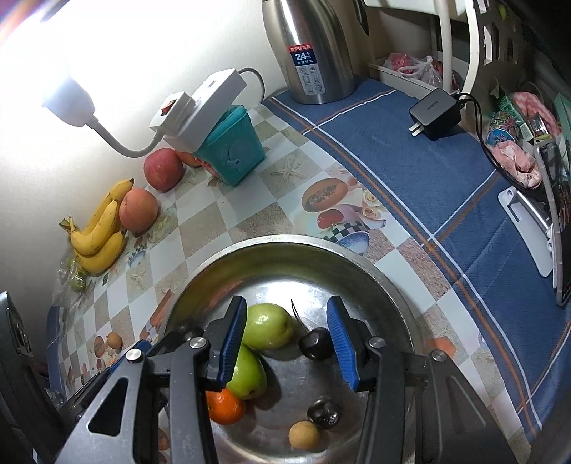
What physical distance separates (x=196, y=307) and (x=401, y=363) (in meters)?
0.19

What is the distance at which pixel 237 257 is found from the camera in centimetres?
19.9

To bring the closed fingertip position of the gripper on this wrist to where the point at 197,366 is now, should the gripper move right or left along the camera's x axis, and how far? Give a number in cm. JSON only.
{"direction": "left", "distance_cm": 3.1}

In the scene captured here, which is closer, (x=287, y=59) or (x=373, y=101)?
(x=287, y=59)

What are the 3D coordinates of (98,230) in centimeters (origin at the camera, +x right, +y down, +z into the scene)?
(-32.8, -2.6, 28.3)

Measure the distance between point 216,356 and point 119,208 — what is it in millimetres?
371

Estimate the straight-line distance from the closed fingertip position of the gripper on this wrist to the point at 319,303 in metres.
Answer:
0.06

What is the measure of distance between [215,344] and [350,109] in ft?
1.17

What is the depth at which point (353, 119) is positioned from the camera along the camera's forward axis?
0.27 metres

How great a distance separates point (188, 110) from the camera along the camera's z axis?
7.11 inches

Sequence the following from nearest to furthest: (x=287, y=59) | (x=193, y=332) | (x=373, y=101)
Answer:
(x=193, y=332), (x=287, y=59), (x=373, y=101)

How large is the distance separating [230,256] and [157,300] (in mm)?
140

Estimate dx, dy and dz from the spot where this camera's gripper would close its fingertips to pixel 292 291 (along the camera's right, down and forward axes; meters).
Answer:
(0.006, 0.005, 0.067)

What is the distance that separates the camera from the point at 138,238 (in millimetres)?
319

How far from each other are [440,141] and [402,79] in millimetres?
214

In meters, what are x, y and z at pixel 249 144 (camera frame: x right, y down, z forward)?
(-0.044, -0.129, 0.256)

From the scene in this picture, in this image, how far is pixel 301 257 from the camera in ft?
0.61

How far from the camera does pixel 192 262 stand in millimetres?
249

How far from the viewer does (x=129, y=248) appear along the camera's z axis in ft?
1.04

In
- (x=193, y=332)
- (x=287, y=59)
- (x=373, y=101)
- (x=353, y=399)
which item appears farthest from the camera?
(x=373, y=101)

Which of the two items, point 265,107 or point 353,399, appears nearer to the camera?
point 353,399

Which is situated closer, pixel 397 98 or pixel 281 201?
pixel 281 201

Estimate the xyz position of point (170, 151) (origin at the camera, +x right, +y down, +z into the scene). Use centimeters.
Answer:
(-19.7, -16.3, 31.8)

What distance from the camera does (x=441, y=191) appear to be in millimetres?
185

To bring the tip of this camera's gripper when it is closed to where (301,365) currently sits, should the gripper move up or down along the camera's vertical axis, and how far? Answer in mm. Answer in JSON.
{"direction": "down", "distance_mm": 65}

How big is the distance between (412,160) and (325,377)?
247 mm

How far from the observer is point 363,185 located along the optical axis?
217 millimetres
